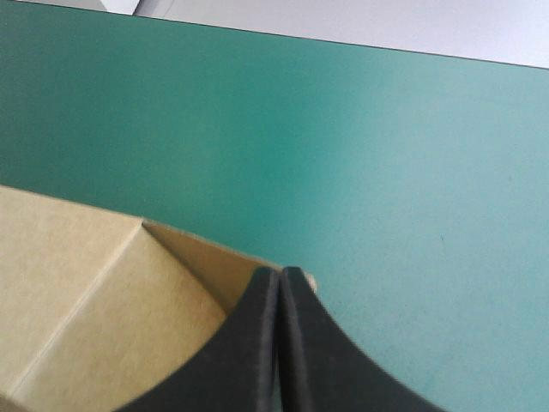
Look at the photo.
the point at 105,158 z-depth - 0.511 m.
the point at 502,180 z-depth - 0.405 m.
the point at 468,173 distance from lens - 0.415 m.
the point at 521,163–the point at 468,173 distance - 0.048 m.
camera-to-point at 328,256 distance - 0.404 m.
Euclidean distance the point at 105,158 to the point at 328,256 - 0.294 m.
